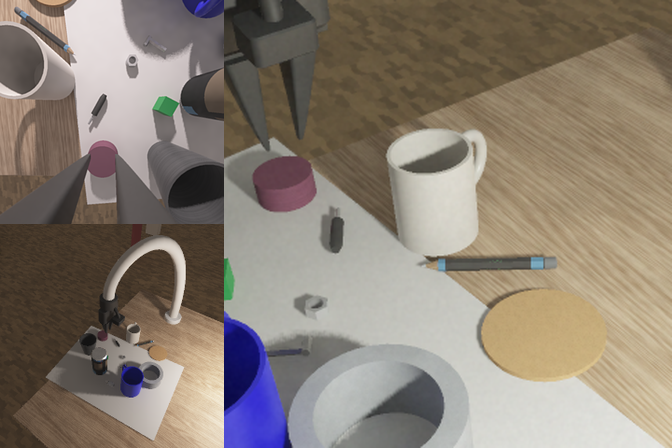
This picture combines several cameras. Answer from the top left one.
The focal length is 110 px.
the spot at (136, 150) distance to camera (cm): 18
Distance (the block near (165, 106), the plug near (97, 107)) (cm): 10
the mug near (19, 65) → the hex key near (154, 44) length (cm): 19
